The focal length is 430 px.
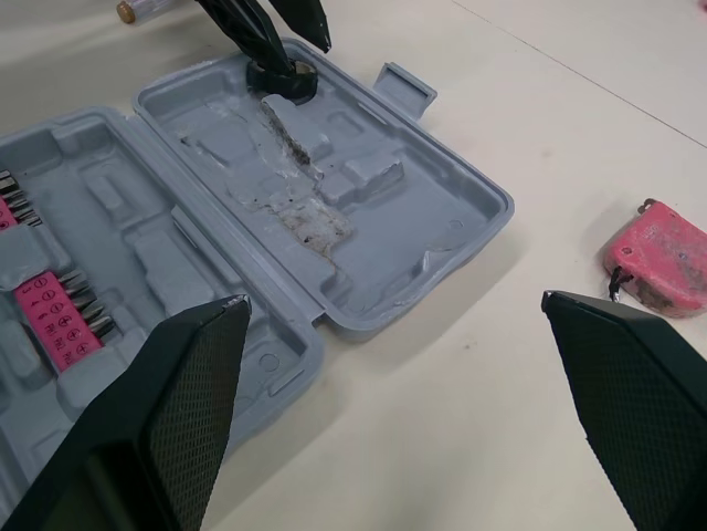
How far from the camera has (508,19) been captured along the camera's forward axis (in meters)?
0.385

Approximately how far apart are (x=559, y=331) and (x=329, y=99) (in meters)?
0.229

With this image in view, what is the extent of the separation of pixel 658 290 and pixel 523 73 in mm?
205

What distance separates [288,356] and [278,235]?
6.0 cm

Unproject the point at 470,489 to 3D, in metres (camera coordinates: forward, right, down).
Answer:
(0.166, 0.043, 0.085)

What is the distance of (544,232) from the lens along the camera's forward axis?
24.3cm

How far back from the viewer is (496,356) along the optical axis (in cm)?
19.5

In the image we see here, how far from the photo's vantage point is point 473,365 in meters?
0.191

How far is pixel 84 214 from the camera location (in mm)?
212

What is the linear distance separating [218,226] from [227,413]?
13.4cm

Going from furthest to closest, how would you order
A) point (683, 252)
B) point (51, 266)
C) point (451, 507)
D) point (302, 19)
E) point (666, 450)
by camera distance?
point (302, 19) > point (683, 252) > point (51, 266) > point (451, 507) > point (666, 450)

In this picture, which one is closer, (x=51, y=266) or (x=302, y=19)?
(x=51, y=266)

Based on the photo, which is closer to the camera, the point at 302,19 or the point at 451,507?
the point at 451,507

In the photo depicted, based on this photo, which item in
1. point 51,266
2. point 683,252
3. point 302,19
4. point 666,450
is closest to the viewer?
point 666,450

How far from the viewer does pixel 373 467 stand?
165mm

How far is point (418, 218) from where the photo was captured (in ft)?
0.751

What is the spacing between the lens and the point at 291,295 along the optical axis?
0.613ft

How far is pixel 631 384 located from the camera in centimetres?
7.0

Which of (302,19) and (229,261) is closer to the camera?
(229,261)

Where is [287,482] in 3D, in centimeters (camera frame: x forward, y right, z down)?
(15.7, -2.6, 7.8)

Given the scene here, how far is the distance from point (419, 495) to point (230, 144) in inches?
8.06

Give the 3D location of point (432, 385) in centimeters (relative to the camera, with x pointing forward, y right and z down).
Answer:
(18.5, 3.2, 5.0)

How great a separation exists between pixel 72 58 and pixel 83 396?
25.3 cm
